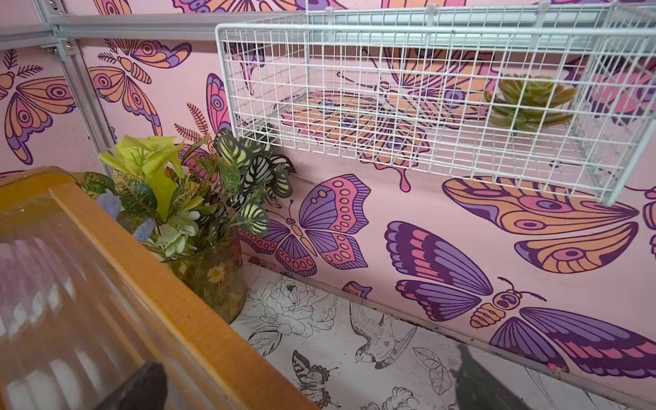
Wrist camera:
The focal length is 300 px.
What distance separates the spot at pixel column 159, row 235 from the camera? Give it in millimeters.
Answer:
391
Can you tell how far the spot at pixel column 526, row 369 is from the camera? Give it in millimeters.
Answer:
447
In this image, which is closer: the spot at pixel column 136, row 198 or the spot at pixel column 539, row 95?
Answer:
spot at pixel column 539, row 95
